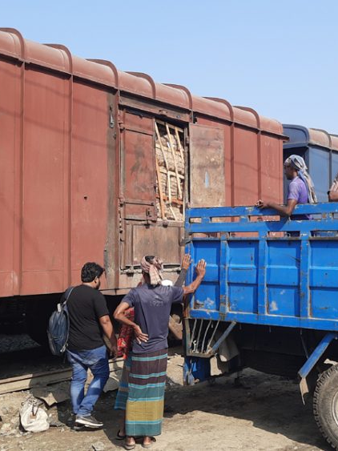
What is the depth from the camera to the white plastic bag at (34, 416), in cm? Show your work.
Opposite edges: (32, 396), (32, 432)
True span across the line of sight ≈ 34.6 cm
Span in the image = 432 - 396 = 36 px
Focal length ≈ 550 px
Distance = focal length * true span / span in the image = 550 * 34.6 / 36 = 528.6 cm
